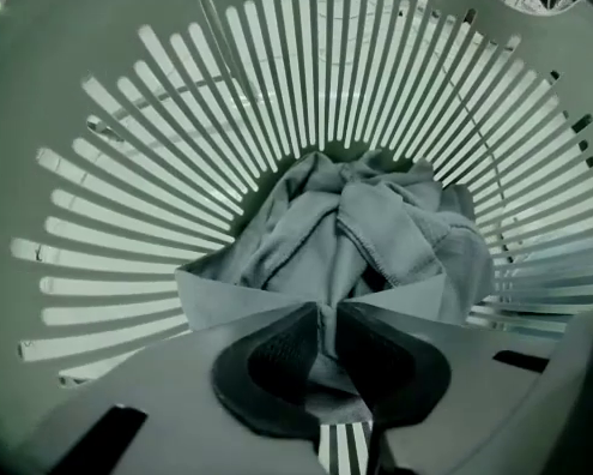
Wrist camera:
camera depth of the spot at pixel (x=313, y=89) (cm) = 13.7
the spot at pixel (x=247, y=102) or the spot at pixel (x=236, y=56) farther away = spot at pixel (x=247, y=102)
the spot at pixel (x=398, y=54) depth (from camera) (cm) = 9.3
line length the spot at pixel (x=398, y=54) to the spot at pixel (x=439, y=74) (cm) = 4.2
